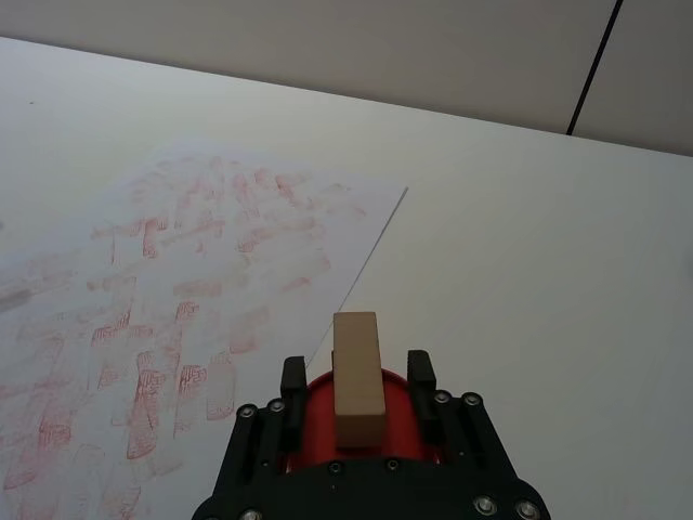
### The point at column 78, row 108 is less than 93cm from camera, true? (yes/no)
Yes

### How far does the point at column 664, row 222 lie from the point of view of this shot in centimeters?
29cm

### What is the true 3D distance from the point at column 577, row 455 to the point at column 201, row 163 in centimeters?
32cm

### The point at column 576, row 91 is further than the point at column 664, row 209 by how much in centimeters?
6cm

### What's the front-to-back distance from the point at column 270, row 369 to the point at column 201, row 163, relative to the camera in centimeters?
14cm

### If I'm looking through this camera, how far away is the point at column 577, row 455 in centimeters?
18cm

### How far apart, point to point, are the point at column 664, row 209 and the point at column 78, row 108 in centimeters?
52cm

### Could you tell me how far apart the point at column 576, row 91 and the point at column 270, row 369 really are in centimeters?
35cm

